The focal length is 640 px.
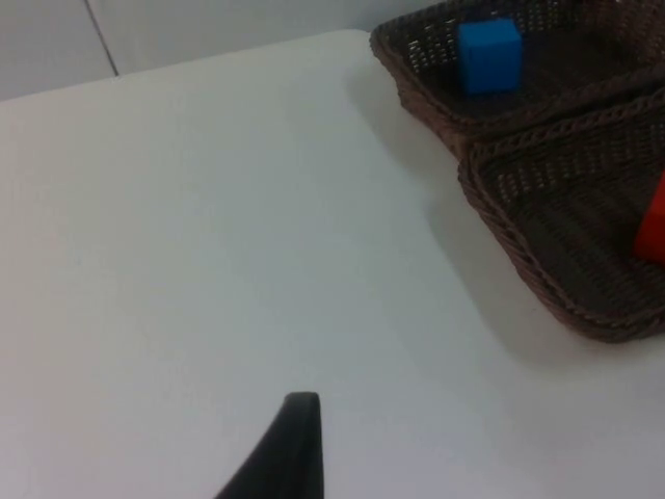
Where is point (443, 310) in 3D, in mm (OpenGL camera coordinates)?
(80, -37, -482)

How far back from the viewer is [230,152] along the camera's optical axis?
0.627 meters

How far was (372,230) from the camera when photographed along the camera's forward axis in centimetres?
54.2

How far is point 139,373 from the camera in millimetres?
468

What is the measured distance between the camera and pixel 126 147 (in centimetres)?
64.5

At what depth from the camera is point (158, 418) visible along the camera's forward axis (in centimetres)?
44.3

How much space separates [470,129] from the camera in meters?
0.508

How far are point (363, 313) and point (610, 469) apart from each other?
0.195 meters

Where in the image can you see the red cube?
[654,222]

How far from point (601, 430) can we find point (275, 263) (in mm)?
270

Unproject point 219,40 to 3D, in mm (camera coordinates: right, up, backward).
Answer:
(-133, 251, -728)

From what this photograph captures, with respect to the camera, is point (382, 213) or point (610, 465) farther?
point (382, 213)

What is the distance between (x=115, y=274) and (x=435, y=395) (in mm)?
281

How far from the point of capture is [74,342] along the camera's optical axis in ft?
1.609

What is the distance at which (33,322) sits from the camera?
0.506 meters

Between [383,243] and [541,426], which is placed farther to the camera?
[383,243]

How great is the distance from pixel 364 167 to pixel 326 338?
19.2 centimetres

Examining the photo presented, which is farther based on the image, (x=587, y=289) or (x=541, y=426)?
(x=587, y=289)

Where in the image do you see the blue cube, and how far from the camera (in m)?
(488,54), 0.587 m
